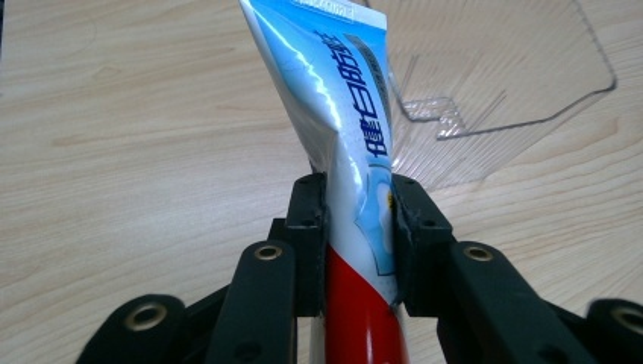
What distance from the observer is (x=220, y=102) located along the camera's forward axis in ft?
0.85

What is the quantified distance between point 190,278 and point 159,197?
60 mm

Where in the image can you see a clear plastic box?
(493, 69)

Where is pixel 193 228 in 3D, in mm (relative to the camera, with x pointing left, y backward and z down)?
(84, -216, 31)

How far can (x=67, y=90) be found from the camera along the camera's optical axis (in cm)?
25.1

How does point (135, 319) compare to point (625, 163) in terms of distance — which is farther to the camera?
point (625, 163)

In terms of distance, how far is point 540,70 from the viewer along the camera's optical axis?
0.618 feet

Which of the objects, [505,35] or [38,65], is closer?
[505,35]

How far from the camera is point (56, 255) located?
0.666 ft

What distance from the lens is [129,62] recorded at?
0.875ft

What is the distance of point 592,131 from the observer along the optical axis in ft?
0.90

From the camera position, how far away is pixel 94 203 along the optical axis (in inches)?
8.58

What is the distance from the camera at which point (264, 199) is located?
22.8cm

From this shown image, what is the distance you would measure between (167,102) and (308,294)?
0.23m

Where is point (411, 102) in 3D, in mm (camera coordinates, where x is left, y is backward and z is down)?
(-77, -274, -66)

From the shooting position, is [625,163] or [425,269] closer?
[425,269]

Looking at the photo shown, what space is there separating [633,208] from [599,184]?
2.8 centimetres

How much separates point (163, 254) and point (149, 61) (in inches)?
6.40
